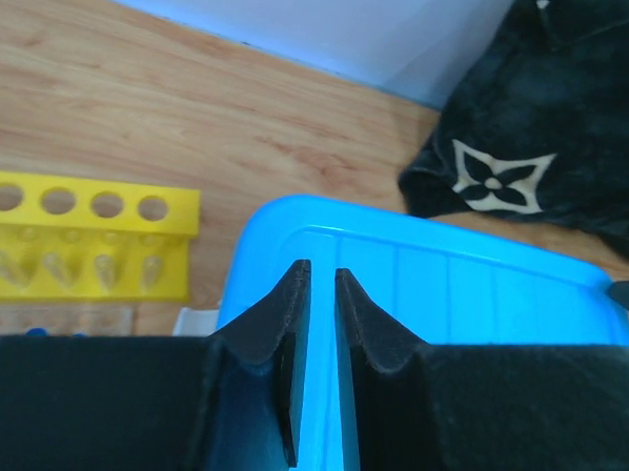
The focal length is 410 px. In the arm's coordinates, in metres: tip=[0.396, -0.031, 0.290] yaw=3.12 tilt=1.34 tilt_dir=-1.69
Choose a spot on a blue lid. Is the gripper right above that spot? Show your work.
Blue lid: at (460, 286)
Going straight down, the gripper lands at: (209, 357)
Gap right in the picture ≈ 0.141 m
Gap up in the picture ≈ 0.038 m
Picture right, in the arm's axes = (cos(yaw), sin(yaw)) = (cos(3.12), sin(3.12)) = (-1.000, 0.022)
Picture up, in the arm's axes = (-sin(yaw), cos(yaw)) = (-0.022, -1.000)
Move = gap right × picture right + gap up × picture up = 0.141 × (-1.000, 0.022) + 0.038 × (-0.022, -1.000) = (-0.142, -0.035) m
New position = tip + move = (0.396, -0.031) + (-0.142, -0.035) = (0.254, -0.066) m
Length of the move = √((-0.142)² + (-0.035)²) = 0.146 m
Lined up (within 0.02 m)? 0.146 ≥ 0.02, so no
